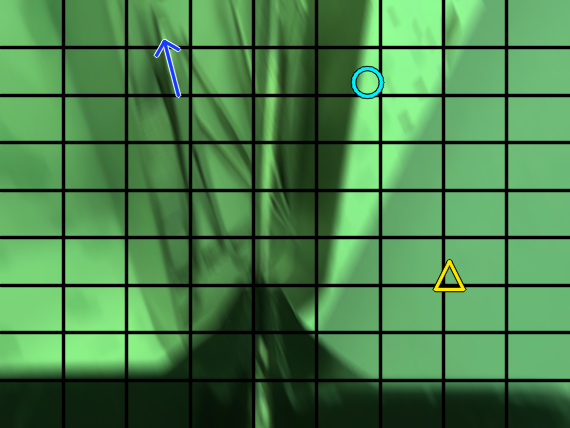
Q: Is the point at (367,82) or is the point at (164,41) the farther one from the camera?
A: The point at (367,82)
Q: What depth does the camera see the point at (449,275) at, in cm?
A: About 32.3 cm
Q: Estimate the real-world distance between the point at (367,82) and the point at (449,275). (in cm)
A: About 16.5 cm
